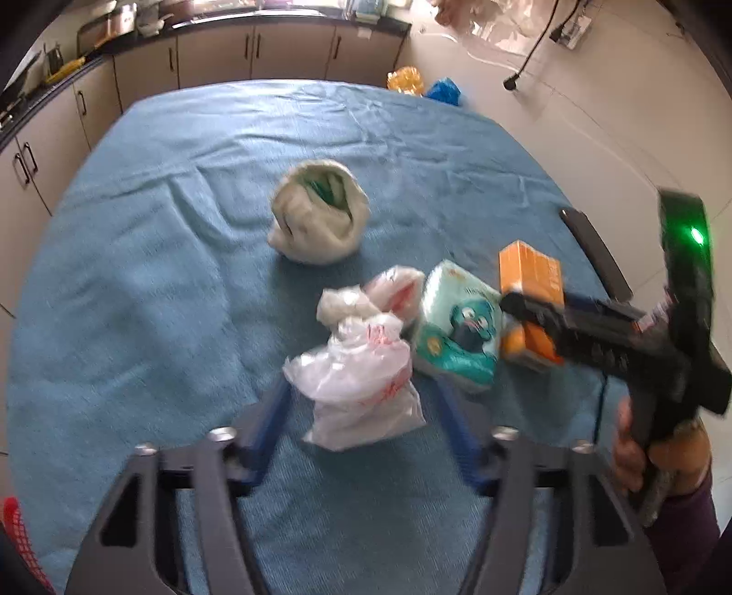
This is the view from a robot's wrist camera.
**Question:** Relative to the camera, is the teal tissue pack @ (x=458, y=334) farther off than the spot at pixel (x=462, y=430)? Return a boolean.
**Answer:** True

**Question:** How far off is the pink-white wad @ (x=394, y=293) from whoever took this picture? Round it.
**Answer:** Approx. 14 centimetres

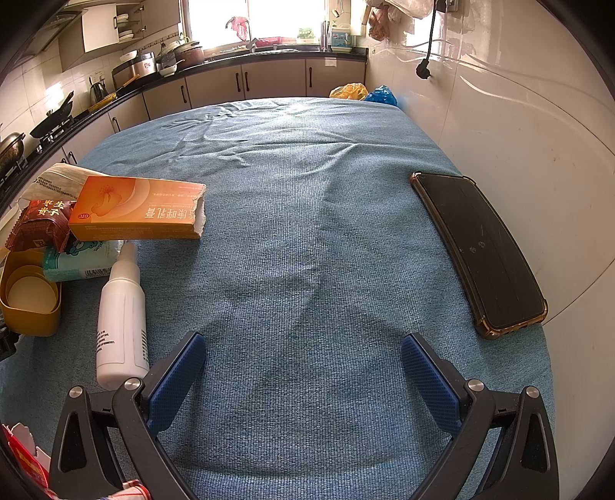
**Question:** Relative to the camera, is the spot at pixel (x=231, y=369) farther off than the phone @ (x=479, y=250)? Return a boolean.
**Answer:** False

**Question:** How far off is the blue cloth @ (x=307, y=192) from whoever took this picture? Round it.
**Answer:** Approx. 18 centimetres

